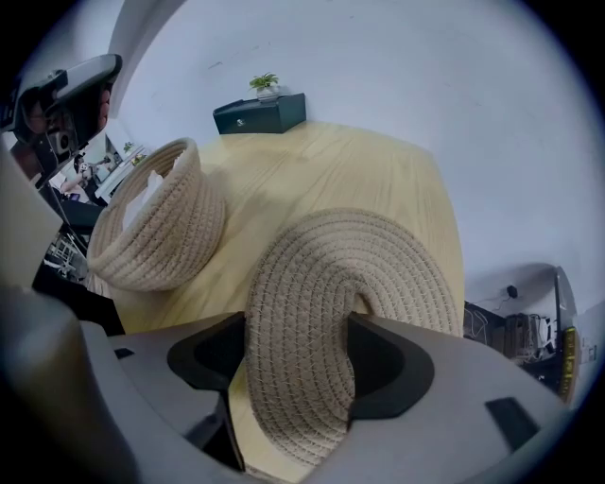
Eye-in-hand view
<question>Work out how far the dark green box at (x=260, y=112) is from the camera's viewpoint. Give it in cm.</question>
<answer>26.4</answer>
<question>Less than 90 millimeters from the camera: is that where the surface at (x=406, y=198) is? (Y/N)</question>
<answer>N</answer>
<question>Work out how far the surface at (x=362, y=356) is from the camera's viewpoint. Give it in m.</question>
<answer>0.062</answer>
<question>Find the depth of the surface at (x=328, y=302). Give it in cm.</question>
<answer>9.1</answer>
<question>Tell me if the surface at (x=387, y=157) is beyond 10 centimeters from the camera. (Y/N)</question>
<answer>Y</answer>
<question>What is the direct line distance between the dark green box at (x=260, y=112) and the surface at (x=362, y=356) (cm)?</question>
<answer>44.6</answer>
